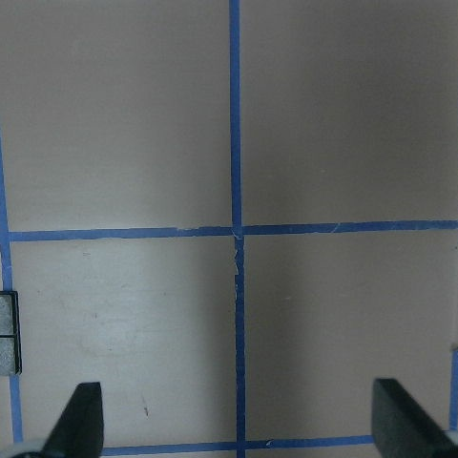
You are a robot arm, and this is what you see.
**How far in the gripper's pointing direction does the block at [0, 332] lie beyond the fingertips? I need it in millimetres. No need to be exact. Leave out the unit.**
286

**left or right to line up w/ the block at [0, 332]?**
left

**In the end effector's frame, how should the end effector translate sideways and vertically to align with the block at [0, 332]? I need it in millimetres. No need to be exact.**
left 220, down 80

